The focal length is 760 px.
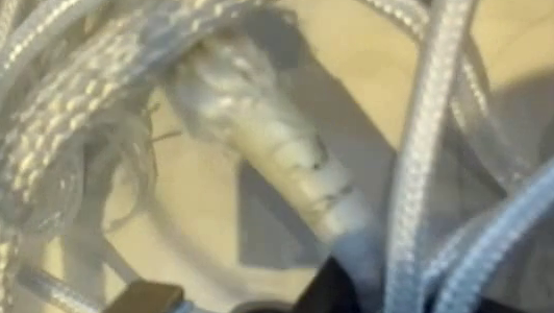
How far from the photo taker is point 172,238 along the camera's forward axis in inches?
8.12

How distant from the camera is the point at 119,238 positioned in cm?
20.7

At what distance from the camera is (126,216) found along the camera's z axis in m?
0.205

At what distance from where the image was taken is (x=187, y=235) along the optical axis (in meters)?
0.205

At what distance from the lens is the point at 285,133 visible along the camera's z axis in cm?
15.6

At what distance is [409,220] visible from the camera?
14.0cm

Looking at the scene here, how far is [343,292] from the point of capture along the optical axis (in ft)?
0.473

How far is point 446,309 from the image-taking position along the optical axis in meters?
0.139
